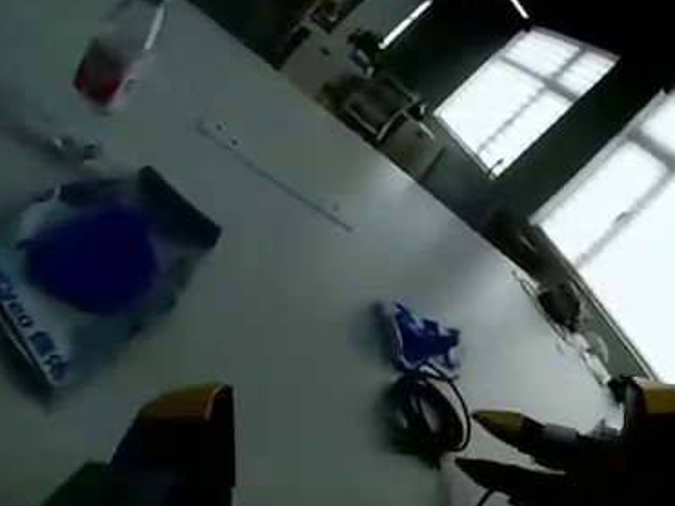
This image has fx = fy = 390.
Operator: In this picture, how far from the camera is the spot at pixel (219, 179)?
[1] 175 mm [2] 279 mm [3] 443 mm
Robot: 3
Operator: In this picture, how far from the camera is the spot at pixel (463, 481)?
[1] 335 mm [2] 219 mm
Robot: 1
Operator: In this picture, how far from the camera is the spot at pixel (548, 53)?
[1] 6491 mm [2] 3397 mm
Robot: 2
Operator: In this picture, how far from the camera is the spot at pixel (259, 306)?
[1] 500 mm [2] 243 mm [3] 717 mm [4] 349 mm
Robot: 4
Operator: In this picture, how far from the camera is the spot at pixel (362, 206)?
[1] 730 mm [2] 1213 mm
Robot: 1
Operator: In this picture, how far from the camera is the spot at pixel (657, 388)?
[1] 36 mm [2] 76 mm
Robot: 2
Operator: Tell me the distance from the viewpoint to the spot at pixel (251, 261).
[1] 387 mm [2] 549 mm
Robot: 1
